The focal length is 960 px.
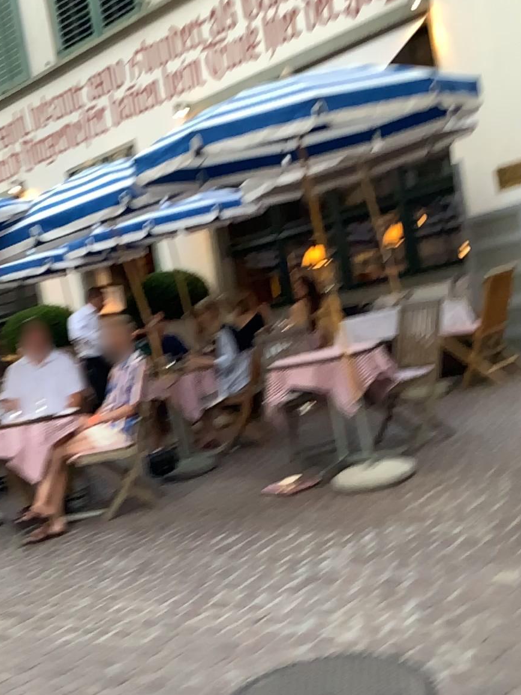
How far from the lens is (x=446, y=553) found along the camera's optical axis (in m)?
4.14

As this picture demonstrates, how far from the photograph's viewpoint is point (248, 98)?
4813 millimetres

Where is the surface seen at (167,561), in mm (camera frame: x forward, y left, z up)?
(4858, 474, -1092)

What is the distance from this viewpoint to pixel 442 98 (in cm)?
460

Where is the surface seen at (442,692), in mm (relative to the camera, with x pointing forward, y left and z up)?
(2887, -539, -1027)

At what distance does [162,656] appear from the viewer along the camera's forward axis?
362 cm

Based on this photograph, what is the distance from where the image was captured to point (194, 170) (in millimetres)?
4696

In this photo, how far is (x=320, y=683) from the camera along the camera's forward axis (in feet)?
10.2

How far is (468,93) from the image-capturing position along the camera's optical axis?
4771 mm

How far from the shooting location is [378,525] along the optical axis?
4728 mm

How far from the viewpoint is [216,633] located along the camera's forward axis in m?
3.75
